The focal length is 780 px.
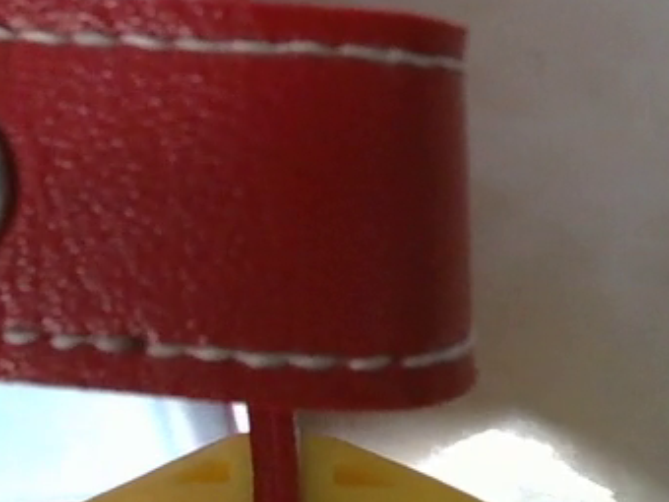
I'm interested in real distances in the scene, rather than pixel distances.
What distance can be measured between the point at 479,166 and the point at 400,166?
63mm

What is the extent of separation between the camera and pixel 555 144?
10.0 centimetres

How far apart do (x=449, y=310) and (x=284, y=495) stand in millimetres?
24

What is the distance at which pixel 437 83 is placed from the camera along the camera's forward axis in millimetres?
46

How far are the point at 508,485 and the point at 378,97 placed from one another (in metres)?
0.084

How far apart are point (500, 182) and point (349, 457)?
0.042m

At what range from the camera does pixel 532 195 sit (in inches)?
4.04

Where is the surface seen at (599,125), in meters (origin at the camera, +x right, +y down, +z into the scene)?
(0.033, -0.016, 0.097)

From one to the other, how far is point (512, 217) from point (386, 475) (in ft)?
0.131

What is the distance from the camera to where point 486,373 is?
0.365 ft

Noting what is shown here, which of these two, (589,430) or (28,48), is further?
(589,430)

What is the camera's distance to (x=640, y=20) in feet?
0.302

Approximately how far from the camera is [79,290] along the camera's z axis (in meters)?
0.042

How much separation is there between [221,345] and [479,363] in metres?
0.073

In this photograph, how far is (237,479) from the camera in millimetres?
81

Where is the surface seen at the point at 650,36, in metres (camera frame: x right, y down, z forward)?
(0.037, -0.025, 0.092)

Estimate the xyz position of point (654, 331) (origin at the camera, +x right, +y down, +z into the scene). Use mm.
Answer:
(39, 10, 99)

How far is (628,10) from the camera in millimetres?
92

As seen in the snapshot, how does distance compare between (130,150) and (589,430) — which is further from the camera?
(589,430)

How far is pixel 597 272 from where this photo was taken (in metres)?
0.101
